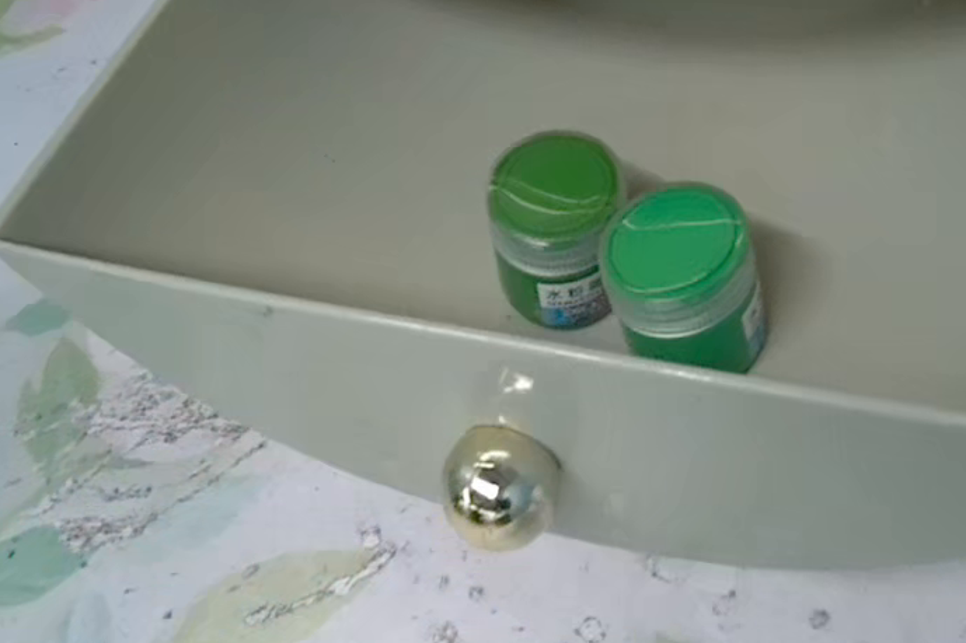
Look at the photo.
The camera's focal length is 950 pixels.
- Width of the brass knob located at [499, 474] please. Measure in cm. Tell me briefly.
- Roughly 2.1cm.
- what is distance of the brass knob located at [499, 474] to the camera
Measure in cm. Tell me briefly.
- Looks like 17.5cm.
